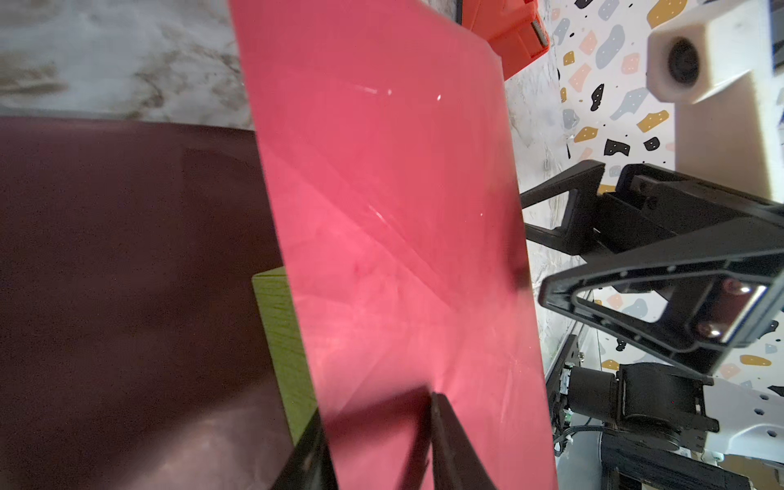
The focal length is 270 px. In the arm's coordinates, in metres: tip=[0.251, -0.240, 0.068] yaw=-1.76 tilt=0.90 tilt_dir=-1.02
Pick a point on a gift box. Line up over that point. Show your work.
Gift box: at (276, 339)
Going straight down, the gripper lands at: (384, 418)
Error right in the image: about -0.016 m
Error up in the image: about 0.019 m
Image right, in the arm's axes = (cos(yaw), sin(yaw)) = (cos(-1.76), sin(-1.76)) = (-0.188, -0.982)
Image up, in the arm's axes = (-sin(yaw), cos(yaw)) = (0.982, -0.188)
Move = error right * image right + error up * image up = -0.016 * (-0.188, -0.982) + 0.019 * (0.982, -0.188) = (0.022, 0.012) m
New position = tip + move = (0.251, -0.240) + (0.022, 0.012) = (0.273, -0.228) m
Distance to move = sqrt(0.022^2 + 0.012^2) = 0.025 m
Lined up already (within 0.02 m)? 0.025 >= 0.02, so no
